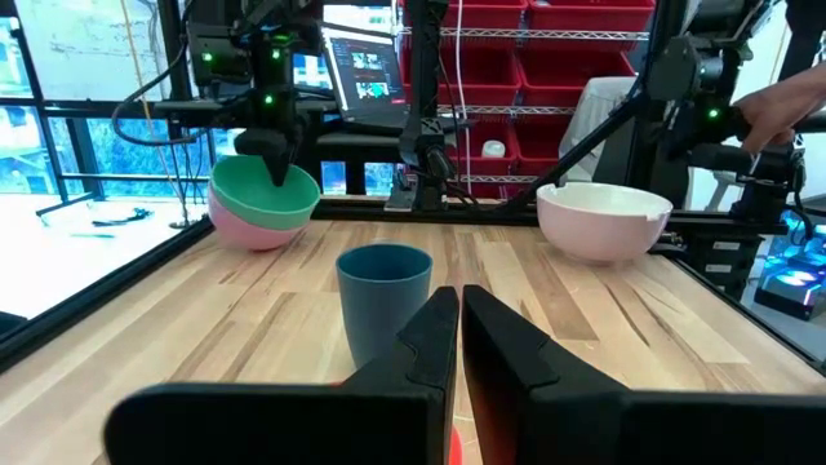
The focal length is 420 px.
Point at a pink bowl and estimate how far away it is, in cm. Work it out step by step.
Pixel: (248, 237)
Endpoints: (208, 209), (284, 243)
Span in pixels = sqrt((284 - 208)**2 + (243 - 209)**2) = 83 px
Actual span ~ 11.3 cm
Depth = focal length * actual span / span in pixels = 420 * 11.3 / 83 = 57.2 cm
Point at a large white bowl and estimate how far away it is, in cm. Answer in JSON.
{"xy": [603, 220], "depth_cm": 53.6}
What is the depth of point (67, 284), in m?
2.297
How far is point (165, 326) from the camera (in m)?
0.428
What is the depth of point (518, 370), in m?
0.063
